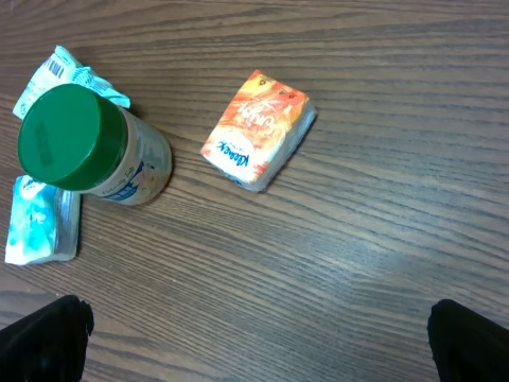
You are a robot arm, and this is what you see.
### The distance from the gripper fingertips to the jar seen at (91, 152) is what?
about 16.1cm

